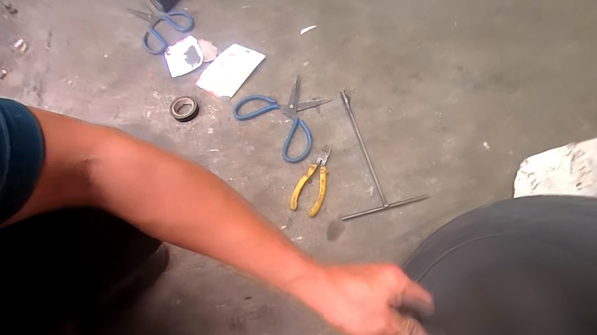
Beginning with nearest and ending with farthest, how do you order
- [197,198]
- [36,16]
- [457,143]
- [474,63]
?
[197,198], [457,143], [474,63], [36,16]

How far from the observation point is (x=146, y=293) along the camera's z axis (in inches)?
19.92

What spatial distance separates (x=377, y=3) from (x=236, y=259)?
2.420 feet

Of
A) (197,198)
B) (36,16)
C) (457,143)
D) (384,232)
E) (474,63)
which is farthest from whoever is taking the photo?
(36,16)

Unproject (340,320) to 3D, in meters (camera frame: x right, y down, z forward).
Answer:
(0.036, 0.130, 0.217)

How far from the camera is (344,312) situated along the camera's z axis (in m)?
0.218

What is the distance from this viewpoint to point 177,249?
504mm

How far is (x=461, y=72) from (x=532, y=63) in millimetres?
175

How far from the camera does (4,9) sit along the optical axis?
0.922m

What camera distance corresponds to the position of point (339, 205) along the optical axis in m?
0.512

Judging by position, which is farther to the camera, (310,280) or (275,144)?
(275,144)

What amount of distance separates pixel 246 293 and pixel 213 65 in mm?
534

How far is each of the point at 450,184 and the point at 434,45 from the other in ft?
1.168

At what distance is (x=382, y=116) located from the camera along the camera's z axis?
0.580 m

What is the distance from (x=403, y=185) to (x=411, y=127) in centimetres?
13.6

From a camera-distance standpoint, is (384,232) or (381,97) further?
(381,97)

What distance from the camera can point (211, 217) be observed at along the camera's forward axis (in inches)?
8.35

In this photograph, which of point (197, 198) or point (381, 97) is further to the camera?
point (381, 97)

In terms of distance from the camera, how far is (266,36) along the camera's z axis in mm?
691

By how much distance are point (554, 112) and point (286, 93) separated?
0.602 metres

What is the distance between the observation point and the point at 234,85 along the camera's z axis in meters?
0.654

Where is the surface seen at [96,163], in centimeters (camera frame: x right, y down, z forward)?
(-14.3, -0.3, 18.2)

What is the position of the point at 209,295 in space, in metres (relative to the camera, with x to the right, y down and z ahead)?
(-0.166, 0.237, 0.475)
